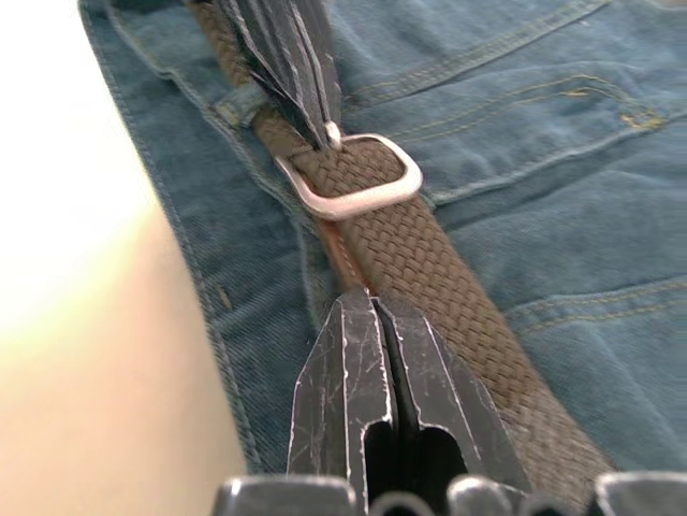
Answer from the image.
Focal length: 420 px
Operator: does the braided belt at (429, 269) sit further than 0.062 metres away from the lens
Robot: yes
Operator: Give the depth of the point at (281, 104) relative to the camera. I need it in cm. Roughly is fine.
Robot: approximately 14 centimetres
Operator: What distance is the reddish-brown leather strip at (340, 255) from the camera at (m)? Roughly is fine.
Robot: approximately 0.12 metres
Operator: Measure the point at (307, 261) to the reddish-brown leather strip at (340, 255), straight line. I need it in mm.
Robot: approximately 20 millimetres
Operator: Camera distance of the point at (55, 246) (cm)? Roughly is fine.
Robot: approximately 16 centimetres
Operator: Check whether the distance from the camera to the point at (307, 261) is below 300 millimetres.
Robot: yes
